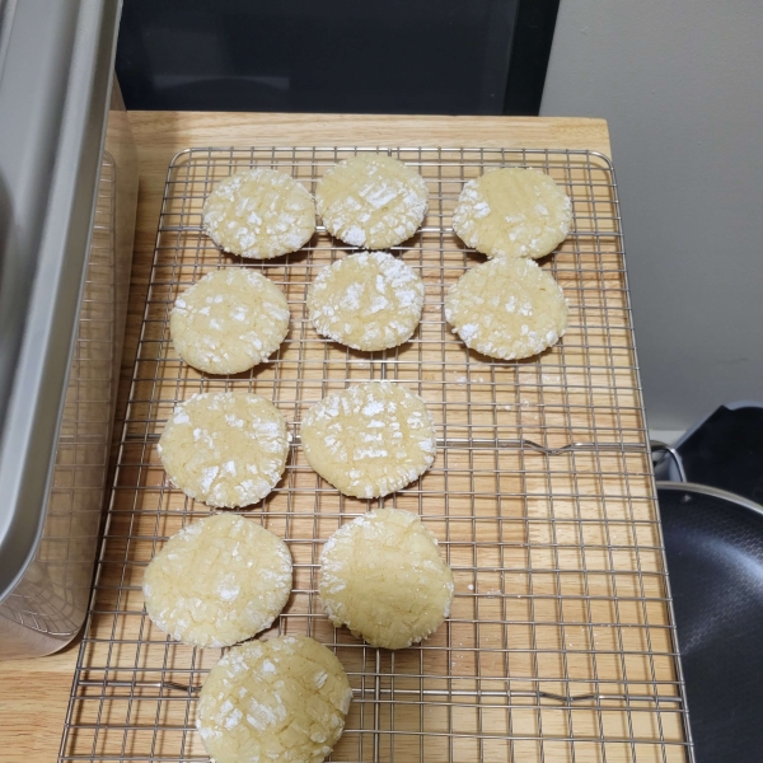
From the viewpoint of this photo, the cookie with crosshatch marks at column 218, row 581 is 21.6 inches away.
Point column 394, row 148 and point column 612, row 463 differ in depth, and the closer of them is point column 612, row 463.
From where the picture was taken, the rack wire mesh is about 23.2 inches away.
